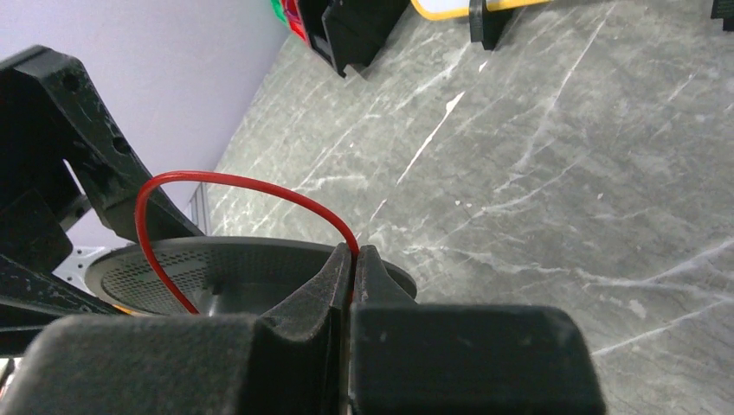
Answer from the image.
Measure how far the surface at x=102, y=73 and the surface at x=615, y=27 are from each other.
Answer:
Roughly 75.2 cm.
is the surface at x=615, y=27 nearer to camera compared to the surface at x=511, y=89
Answer:
Yes.
What distance separates the surface at x=102, y=73 from the camera?
Answer:
Roughly 64.1 cm.
Find the distance between the surface at x=701, y=34 and the surface at x=508, y=264.
Answer:
Roughly 16.1 cm.
nearer the camera? the surface at x=508, y=264 or the surface at x=112, y=75
Answer:
The surface at x=508, y=264.
Depth reading at the surface at x=701, y=34?
Answer:
Roughly 19.7 cm.
The surface at x=206, y=153 — depth?
Answer:
Roughly 79.2 cm.
